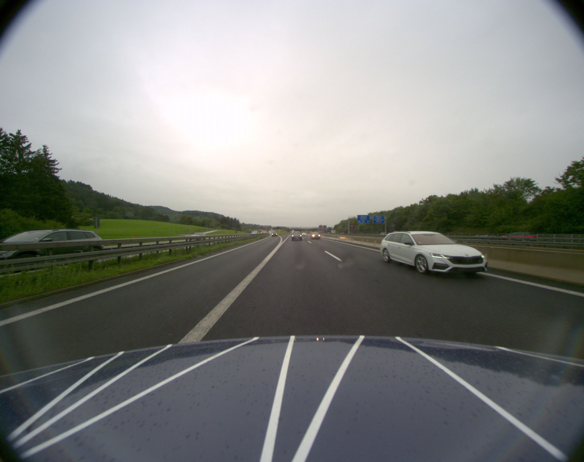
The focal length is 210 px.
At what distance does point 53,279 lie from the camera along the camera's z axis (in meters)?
5.88

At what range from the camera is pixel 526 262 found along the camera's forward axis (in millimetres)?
6540

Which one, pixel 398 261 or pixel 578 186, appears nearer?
pixel 398 261

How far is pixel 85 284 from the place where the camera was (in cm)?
655

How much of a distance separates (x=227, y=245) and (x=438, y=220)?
6120 centimetres

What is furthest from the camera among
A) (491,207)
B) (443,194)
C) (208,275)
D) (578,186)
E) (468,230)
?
(443,194)

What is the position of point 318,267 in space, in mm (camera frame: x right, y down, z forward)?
(1179, 1570, 9351)

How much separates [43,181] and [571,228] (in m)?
90.8

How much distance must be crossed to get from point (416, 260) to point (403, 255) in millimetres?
527

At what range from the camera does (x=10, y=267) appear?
5.29 metres

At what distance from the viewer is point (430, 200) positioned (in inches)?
2814

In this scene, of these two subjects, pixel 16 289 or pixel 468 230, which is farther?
pixel 468 230

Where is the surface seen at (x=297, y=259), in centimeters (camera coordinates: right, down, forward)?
(24, 156, 1199)

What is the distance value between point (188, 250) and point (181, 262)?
5035 mm

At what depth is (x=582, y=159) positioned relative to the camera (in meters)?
35.8

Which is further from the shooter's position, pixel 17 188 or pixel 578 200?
pixel 17 188

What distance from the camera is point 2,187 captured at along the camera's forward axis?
33014 millimetres

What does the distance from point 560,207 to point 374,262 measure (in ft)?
153

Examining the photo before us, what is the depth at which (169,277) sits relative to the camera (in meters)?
7.95

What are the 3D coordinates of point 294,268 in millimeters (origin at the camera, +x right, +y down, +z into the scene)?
(51, 1588, 9331)

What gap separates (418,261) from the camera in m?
7.58

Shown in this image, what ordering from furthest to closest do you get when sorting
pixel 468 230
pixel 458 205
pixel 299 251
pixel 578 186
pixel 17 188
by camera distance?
pixel 458 205 → pixel 468 230 → pixel 17 188 → pixel 578 186 → pixel 299 251

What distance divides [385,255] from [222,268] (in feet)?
25.3
